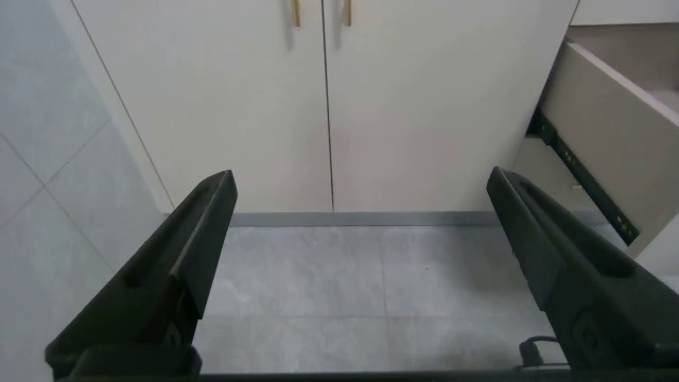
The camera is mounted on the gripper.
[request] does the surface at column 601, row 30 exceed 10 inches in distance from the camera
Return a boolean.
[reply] true
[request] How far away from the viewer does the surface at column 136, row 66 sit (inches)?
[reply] 25.5 inches
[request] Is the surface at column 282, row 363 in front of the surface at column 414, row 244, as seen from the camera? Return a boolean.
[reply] true
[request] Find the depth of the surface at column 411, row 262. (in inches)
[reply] 37.2 inches
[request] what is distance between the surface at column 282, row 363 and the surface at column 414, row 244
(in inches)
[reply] 18.2 inches
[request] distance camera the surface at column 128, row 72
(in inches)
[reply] 25.8 inches
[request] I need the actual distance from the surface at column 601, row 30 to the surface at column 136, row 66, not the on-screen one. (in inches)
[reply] 33.9 inches
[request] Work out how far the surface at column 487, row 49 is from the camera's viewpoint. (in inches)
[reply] 24.5 inches
